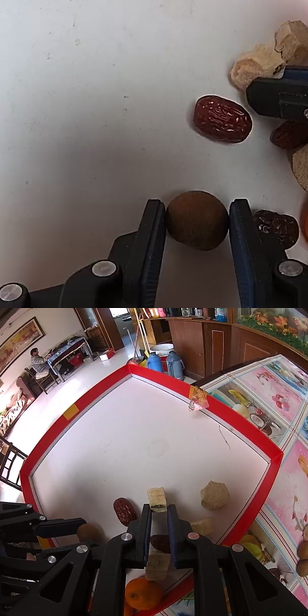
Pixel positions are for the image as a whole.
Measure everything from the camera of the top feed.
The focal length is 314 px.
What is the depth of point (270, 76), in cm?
15.8
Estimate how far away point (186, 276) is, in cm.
12.4
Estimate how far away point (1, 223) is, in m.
0.104
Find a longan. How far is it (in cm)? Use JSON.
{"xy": [196, 220], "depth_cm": 11.2}
